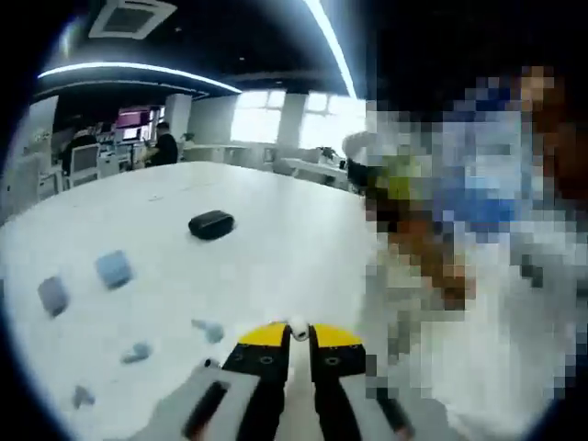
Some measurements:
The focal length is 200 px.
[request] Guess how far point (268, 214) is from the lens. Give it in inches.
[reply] approx. 18.0 inches
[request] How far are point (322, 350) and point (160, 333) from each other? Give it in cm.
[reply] approx. 15.7 centimeters
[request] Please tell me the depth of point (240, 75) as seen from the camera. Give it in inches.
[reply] approx. 131.8 inches
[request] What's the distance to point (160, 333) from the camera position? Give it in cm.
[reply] approx. 13.0 centimeters
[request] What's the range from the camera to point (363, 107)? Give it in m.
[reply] approx. 3.890 meters
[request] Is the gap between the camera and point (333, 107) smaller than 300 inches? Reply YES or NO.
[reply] YES
